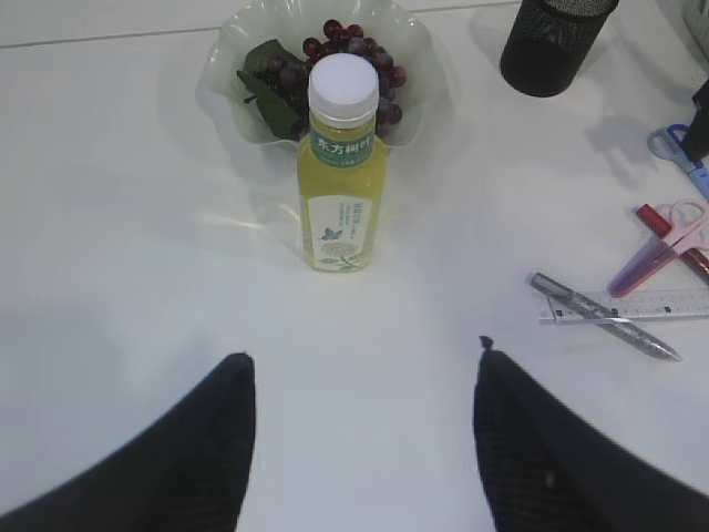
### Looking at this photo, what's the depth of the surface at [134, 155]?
Around 518 mm.

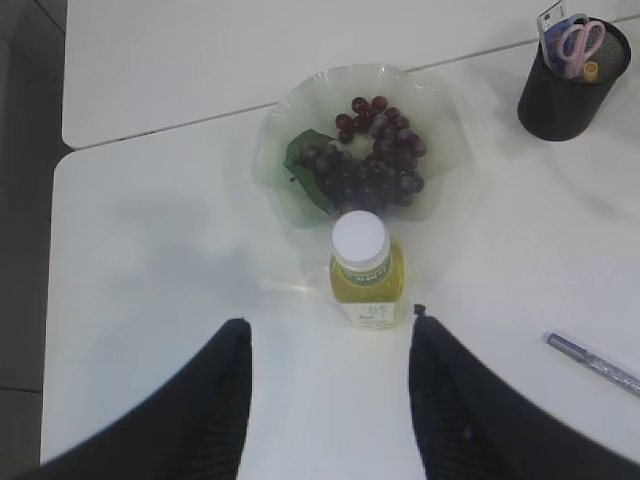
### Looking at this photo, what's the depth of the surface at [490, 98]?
Around 595 mm.

